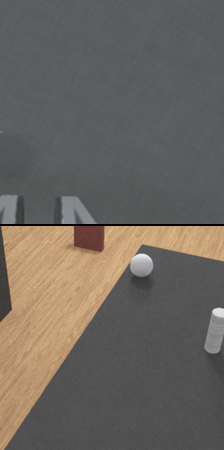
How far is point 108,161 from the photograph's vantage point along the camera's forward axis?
0.321 metres

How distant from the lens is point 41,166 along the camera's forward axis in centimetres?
31.6

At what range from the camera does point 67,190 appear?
12.55 inches

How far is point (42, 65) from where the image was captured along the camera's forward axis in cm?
31.4

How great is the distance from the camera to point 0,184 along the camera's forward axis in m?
0.314

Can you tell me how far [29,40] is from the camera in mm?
313
